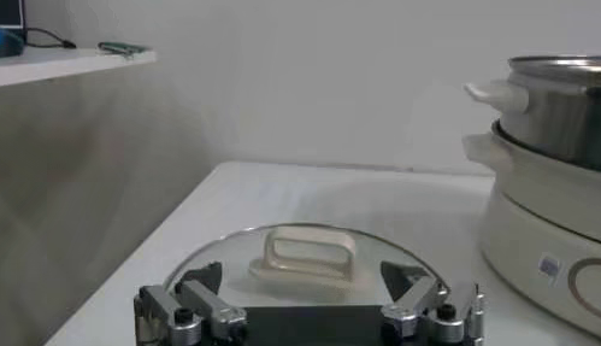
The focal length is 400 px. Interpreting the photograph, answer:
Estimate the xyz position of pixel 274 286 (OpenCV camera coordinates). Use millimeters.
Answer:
(-28, 116, 406)

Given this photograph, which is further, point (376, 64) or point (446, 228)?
point (376, 64)

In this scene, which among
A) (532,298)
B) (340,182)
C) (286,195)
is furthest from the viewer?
(340,182)

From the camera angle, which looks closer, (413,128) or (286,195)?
(286,195)

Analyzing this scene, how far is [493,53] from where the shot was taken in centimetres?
66.7

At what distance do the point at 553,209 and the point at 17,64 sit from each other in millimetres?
514

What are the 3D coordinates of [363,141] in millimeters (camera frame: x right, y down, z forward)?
(115, -58, 748)

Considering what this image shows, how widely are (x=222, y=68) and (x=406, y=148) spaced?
1.218 feet

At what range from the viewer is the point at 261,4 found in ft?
2.250

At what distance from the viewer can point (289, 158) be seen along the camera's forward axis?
77.9cm

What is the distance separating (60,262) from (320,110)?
0.740m

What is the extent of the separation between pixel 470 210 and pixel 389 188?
130 mm

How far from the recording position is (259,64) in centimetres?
72.3

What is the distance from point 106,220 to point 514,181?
819mm

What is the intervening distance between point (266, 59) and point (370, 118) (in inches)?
8.49

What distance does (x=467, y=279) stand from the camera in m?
0.431

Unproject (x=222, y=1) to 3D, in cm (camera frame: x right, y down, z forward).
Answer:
(-13.8, -30.0, 69.3)

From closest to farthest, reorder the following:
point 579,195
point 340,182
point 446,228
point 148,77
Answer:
point 579,195
point 446,228
point 340,182
point 148,77

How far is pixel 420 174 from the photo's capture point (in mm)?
745

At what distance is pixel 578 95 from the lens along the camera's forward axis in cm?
32.1

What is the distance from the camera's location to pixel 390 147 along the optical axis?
745 mm

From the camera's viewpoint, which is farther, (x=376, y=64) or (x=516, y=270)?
(x=376, y=64)

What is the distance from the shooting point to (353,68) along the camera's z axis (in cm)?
70.4
